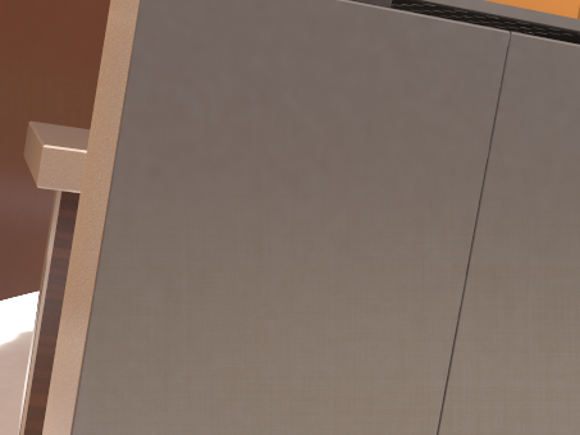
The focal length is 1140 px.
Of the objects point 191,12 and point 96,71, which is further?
point 96,71

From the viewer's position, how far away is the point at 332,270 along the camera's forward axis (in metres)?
0.42

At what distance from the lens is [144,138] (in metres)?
0.39

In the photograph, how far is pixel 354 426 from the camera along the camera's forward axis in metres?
0.43

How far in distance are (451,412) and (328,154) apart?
0.37 feet

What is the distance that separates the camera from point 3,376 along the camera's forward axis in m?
4.47

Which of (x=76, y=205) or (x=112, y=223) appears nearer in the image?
(x=112, y=223)

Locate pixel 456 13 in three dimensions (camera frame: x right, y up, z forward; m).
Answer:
(0.07, 0.08, 0.45)

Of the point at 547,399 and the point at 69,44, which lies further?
the point at 69,44

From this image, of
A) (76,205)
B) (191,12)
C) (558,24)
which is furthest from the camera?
(76,205)

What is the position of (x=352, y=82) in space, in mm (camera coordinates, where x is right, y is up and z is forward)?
(23, 49, 405)

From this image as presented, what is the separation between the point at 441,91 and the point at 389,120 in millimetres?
22

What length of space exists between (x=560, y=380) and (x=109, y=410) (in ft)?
0.56

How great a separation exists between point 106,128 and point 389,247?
130 mm

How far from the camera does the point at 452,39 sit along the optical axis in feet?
1.34

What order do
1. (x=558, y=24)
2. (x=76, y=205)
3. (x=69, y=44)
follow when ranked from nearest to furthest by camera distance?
(x=558, y=24)
(x=76, y=205)
(x=69, y=44)

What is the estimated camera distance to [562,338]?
44cm

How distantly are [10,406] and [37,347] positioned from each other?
4.88 ft

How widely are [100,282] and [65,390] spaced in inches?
3.7

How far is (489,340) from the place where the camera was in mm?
434

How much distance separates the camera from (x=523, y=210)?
1.40 ft

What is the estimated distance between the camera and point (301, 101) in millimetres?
403

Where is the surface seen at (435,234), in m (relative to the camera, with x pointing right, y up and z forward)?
(0.05, -0.01, 0.42)
